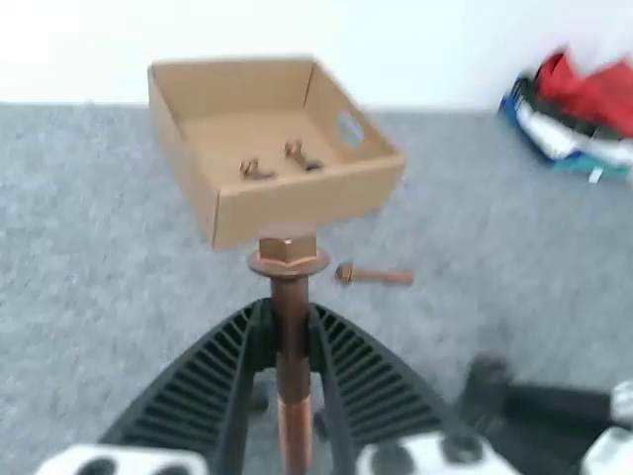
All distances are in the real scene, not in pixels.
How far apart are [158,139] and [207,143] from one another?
4.8cm

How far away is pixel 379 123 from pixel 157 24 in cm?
29.0

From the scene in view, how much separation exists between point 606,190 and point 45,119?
2.301ft

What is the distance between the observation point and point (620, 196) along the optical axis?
627 millimetres

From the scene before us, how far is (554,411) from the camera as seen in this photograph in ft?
0.657

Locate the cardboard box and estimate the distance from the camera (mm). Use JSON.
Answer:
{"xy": [298, 203], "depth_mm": 388}

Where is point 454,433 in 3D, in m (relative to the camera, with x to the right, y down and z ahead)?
(0.025, 0.035, 0.079)

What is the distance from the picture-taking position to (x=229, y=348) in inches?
4.33

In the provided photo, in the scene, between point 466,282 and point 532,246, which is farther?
point 532,246

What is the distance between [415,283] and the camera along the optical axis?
41.7cm

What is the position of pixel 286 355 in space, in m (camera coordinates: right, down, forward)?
(-0.008, 0.033, 0.126)

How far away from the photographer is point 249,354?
0.112m

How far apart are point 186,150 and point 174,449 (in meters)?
0.320

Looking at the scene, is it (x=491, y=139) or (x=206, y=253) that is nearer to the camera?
(x=206, y=253)

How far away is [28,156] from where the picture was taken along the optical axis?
1.314ft

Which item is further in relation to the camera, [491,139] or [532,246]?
[491,139]

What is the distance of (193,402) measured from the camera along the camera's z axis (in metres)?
0.091

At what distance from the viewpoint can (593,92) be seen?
62.1 cm

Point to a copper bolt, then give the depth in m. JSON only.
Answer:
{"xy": [288, 259], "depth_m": 0.112}

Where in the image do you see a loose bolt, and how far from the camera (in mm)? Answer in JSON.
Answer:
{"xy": [375, 276], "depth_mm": 399}
